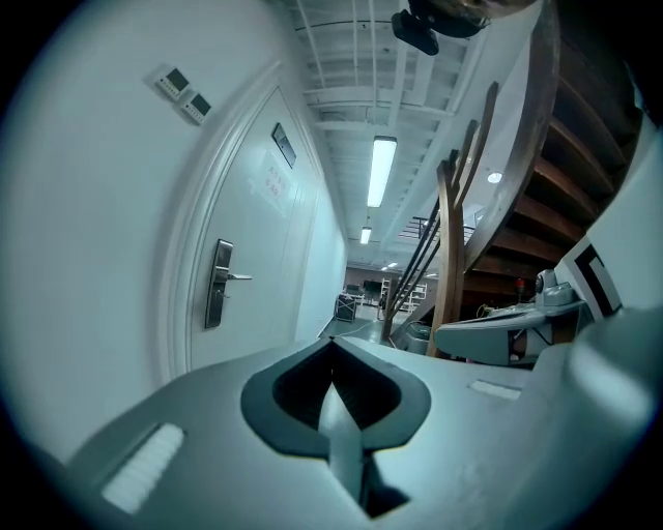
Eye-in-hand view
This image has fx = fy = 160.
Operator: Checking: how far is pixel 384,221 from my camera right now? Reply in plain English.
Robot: Somewhere near 2.95 m.
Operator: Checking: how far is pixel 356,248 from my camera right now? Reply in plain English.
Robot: Somewhere near 3.64 m.
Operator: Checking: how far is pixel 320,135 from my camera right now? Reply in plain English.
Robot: Somewhere near 1.20 m.
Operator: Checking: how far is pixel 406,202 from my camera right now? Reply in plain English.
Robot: Somewhere near 2.05 m.
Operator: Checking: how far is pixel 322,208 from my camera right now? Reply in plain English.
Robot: Somewhere near 1.61 m.
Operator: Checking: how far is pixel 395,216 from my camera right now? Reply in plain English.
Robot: Somewhere near 2.67 m.
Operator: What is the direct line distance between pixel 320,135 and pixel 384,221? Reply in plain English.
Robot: I'd say 2.12 m.
